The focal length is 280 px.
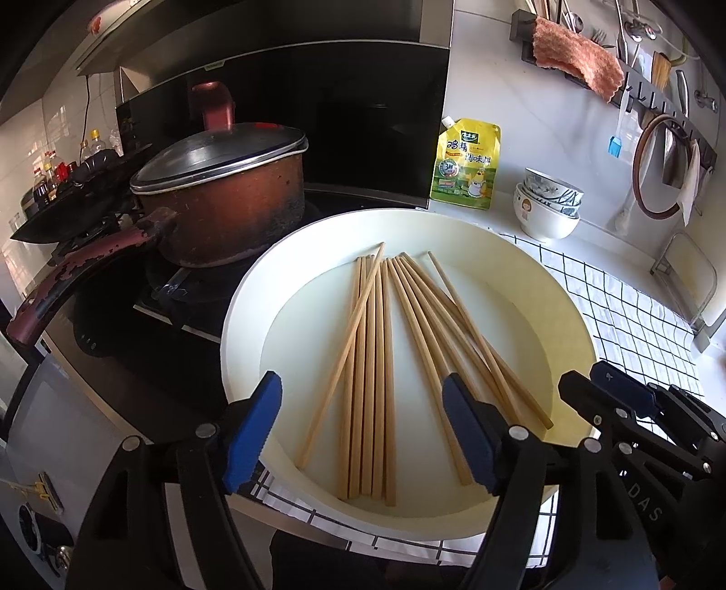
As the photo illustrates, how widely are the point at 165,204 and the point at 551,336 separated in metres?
0.365

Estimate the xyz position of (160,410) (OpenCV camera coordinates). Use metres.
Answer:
(-0.185, 0.097, 0.192)

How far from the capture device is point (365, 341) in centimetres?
22.8

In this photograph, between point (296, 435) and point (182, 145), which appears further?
point (182, 145)

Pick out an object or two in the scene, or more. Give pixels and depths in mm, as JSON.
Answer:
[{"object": "lidded pot", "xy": [227, 200], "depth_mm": 195}, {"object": "round tray", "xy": [254, 291], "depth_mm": 207}]

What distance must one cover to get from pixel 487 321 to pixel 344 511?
0.704ft

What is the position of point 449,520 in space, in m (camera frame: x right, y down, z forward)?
(0.049, 0.122, 0.115)

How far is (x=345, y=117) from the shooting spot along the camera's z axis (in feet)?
1.302

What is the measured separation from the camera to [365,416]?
18.1 cm

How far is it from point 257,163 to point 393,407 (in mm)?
212

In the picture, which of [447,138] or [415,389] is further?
[447,138]

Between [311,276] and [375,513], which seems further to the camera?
[311,276]

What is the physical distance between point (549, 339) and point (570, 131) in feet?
1.469

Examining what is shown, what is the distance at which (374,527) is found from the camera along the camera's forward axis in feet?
0.302

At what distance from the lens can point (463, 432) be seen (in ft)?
0.290

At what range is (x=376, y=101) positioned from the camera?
36.6 centimetres

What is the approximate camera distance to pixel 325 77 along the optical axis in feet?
1.145

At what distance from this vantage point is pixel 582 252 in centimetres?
42.8
